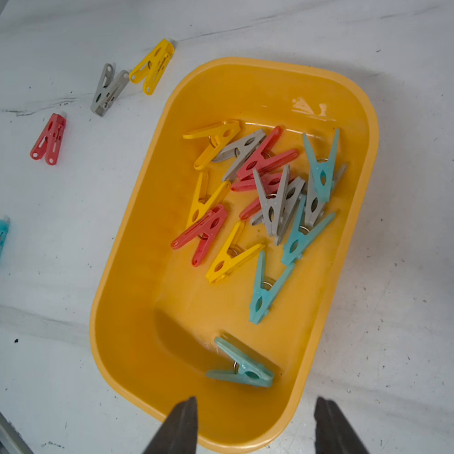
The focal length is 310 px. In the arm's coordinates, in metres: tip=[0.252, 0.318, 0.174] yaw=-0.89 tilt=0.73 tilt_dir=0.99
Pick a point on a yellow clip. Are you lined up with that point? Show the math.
Yellow clip: at (152, 64)
Spot straight below the gripper: (301, 371)
Error right in the image ≈ -0.161 m
Error up in the image ≈ 0.277 m
Image right, in the arm's axes = (cos(yaw), sin(yaw)) = (cos(-0.89), sin(-0.89)) = (0.629, -0.777)
Image up, in the arm's axes = (-sin(yaw), cos(yaw)) = (0.777, 0.629)
Move = error right · image right + error up · image up = -0.161 · (0.629, -0.777) + 0.277 · (0.777, 0.629) = (0.114, 0.299) m
Target = tip + move = (0.252, 0.318) + (0.114, 0.299) = (0.366, 0.617) m
Distance to move = √(0.114² + 0.299²) = 0.320 m
Lined up (within 0.02 m)? 0.320 ≥ 0.02, so no
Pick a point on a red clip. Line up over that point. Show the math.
Red clip: at (51, 135)
Spot straight below the gripper: (301, 371)
Error right in the image ≈ -0.291 m
Error up in the image ≈ 0.220 m
Image right, in the arm's axes = (cos(yaw), sin(yaw)) = (cos(-0.89), sin(-0.89)) = (0.629, -0.777)
Image up, in the arm's axes = (-sin(yaw), cos(yaw)) = (0.777, 0.629)
Move = error right · image right + error up · image up = -0.291 · (0.629, -0.777) + 0.220 · (0.777, 0.629) = (-0.012, 0.364) m
Target = tip + move = (0.252, 0.318) + (-0.012, 0.364) = (0.240, 0.682) m
Distance to move = √((-0.012)² + 0.364²) = 0.364 m
Already lined up (within 0.02 m)? 0.364 ≥ 0.02, so no
